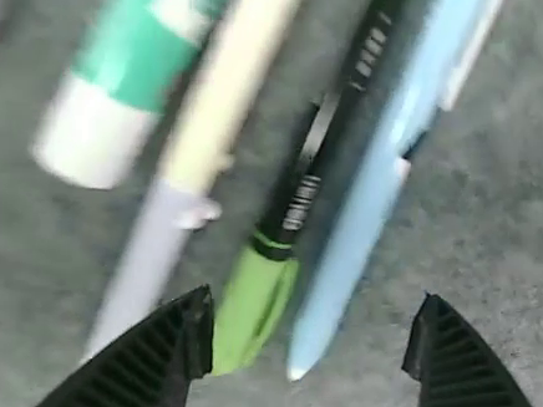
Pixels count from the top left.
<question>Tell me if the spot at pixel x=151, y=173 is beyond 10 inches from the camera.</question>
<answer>nope</answer>
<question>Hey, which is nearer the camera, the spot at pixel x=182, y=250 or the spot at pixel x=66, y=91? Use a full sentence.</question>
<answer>Of the spot at pixel x=182, y=250 and the spot at pixel x=66, y=91, the shallower in depth is the spot at pixel x=66, y=91.</answer>
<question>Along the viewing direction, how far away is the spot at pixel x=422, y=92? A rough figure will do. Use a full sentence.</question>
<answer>The distance between the lens and the spot at pixel x=422, y=92 is 5 inches.</answer>
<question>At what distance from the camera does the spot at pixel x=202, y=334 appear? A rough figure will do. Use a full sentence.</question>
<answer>The spot at pixel x=202, y=334 is at a depth of 5 inches.</answer>
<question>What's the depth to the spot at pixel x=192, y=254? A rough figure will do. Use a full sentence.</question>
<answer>The estimated depth of the spot at pixel x=192, y=254 from the camera is 6 inches.</answer>
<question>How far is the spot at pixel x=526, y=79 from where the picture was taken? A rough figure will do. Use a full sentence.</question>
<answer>By my estimate, the spot at pixel x=526, y=79 is 6 inches from the camera.</answer>
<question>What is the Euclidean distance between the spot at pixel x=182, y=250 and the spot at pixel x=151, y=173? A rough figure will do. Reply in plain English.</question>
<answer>Straight-line distance, the spot at pixel x=182, y=250 to the spot at pixel x=151, y=173: 1 inch.</answer>
